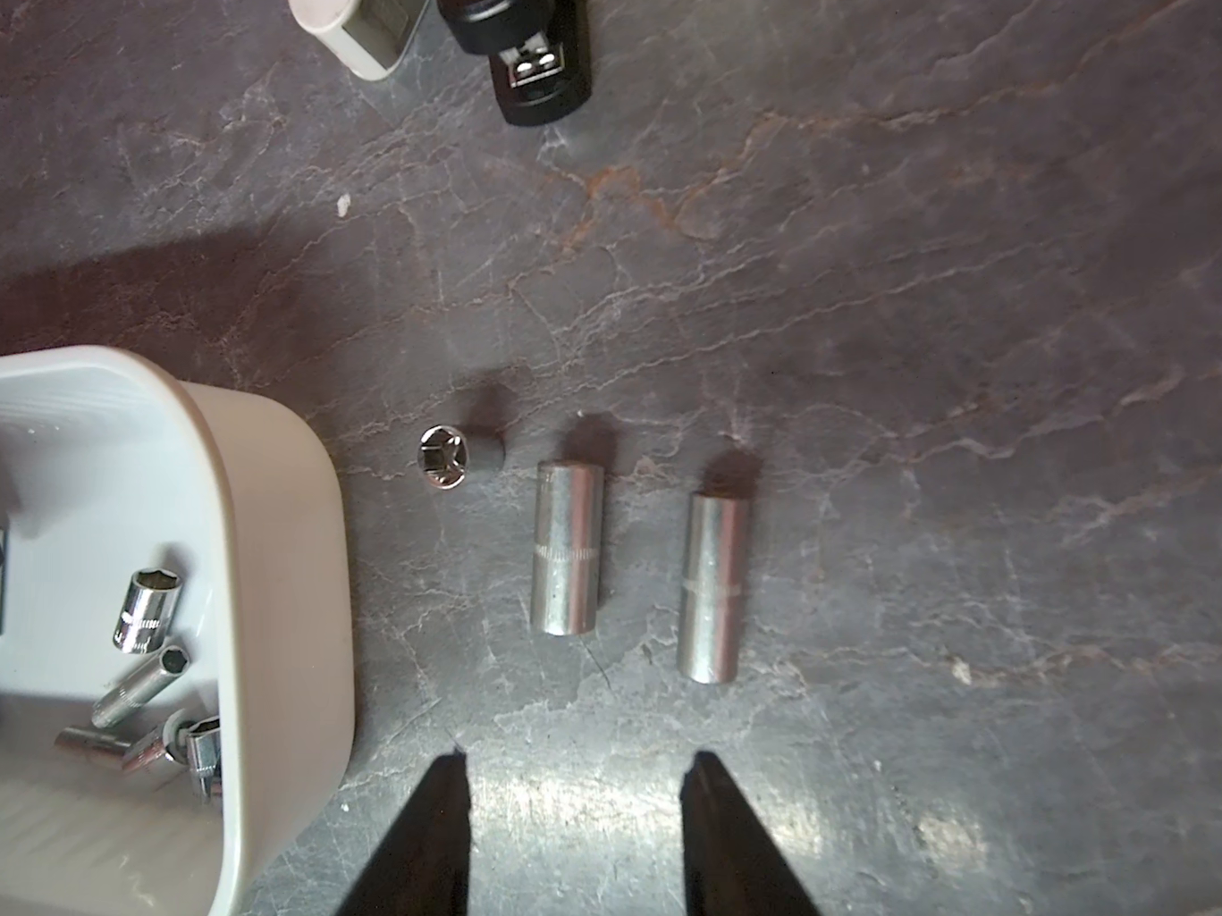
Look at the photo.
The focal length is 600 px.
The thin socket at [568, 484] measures 1.9 cm across.
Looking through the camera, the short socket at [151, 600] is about 22.9 cm away.
